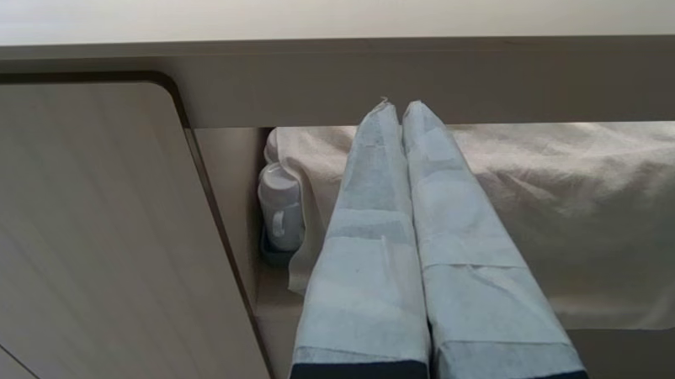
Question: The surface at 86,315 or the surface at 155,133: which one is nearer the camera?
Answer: The surface at 155,133.

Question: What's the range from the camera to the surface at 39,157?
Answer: Around 541 millimeters.

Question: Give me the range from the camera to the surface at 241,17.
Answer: Around 457 millimeters.

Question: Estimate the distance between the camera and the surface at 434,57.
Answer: Around 441 millimeters.

